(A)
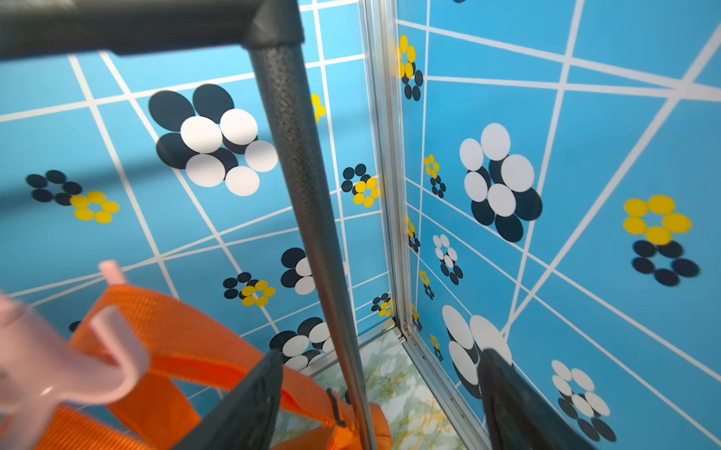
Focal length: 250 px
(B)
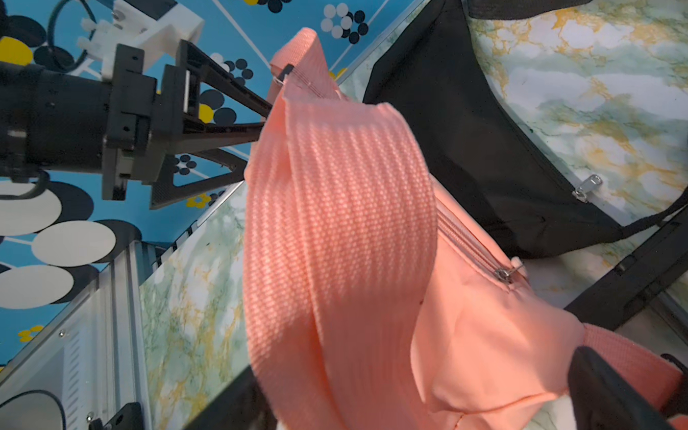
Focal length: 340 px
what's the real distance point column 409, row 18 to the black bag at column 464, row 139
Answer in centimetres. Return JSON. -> {"value_cm": 20.6}
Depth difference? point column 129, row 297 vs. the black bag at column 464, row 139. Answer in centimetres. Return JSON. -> {"value_cm": 21.5}
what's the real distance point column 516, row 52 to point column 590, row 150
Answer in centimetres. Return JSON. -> {"value_cm": 12.9}
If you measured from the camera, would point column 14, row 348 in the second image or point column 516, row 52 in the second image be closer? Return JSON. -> {"value": "point column 516, row 52 in the second image"}
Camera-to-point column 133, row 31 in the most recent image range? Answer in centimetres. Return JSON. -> {"value_cm": 27.9}
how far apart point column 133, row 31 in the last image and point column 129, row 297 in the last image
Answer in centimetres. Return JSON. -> {"value_cm": 34.7}
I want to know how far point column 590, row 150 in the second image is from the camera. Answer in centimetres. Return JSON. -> {"value_cm": 24.3}
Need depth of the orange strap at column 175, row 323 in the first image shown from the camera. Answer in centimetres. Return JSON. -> {"value_cm": 11.4}
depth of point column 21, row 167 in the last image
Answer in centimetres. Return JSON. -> {"value_cm": 23.7}
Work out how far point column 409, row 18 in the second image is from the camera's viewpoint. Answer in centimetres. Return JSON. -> {"value_cm": 41.5}
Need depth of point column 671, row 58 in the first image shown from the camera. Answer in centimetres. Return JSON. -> {"value_cm": 13.5}
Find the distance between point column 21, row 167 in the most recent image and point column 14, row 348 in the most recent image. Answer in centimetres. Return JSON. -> {"value_cm": 50.1}
